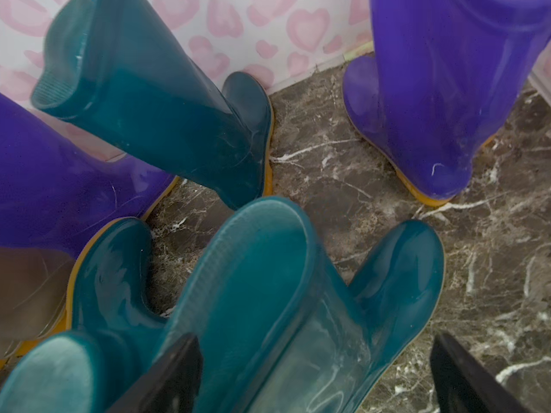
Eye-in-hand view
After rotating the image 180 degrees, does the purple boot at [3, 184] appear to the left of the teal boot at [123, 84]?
no
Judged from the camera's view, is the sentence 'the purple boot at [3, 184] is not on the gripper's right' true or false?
true
